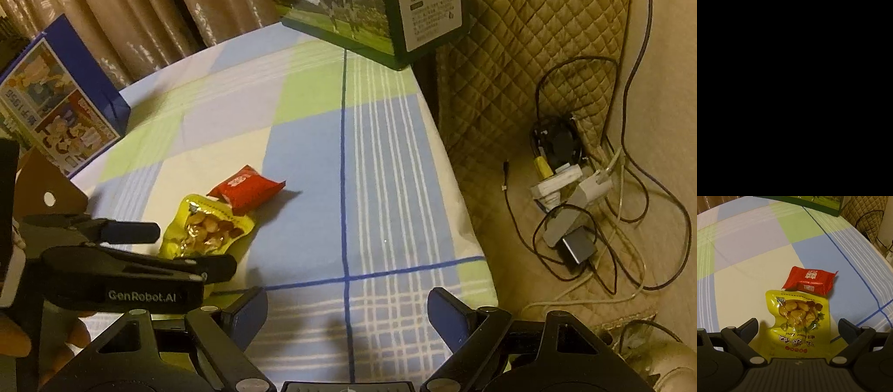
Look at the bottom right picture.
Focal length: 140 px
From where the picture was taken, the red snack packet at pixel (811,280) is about 173 millimeters away.
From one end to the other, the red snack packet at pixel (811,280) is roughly 62 millimeters.
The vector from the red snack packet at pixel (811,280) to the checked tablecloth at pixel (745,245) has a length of 147 millimeters.
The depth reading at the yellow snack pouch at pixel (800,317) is 155 millimeters.
